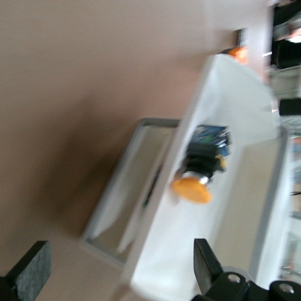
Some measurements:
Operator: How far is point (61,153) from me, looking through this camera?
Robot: Point (61,153) sits about 37.9 centimetres away.
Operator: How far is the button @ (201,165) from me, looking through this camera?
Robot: The button @ (201,165) sits about 27.0 centimetres away.
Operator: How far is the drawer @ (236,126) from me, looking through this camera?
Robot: The drawer @ (236,126) sits about 38.9 centimetres away.
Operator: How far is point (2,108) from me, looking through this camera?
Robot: Point (2,108) sits about 29.7 centimetres away.
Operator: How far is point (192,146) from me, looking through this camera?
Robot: Point (192,146) sits about 27.6 centimetres away.
